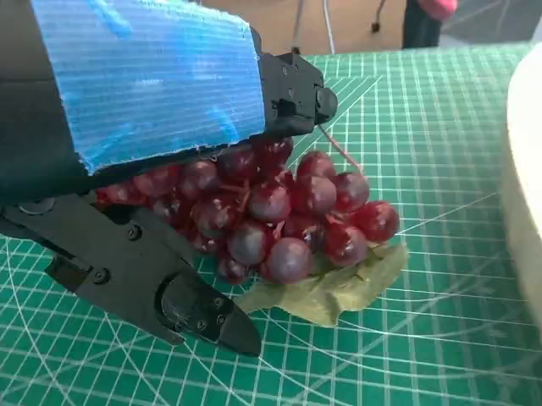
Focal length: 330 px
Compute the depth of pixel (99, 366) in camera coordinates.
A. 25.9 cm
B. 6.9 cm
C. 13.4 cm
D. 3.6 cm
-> C. 13.4 cm
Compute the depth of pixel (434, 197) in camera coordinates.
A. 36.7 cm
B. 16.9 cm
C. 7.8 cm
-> B. 16.9 cm
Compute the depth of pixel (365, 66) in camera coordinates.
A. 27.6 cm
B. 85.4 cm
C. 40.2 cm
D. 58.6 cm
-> A. 27.6 cm
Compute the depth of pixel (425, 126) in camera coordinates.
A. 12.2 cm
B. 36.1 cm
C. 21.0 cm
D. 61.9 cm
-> C. 21.0 cm
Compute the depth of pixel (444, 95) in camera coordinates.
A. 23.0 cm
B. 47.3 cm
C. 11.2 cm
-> A. 23.0 cm
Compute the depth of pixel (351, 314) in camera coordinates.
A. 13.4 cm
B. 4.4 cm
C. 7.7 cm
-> A. 13.4 cm
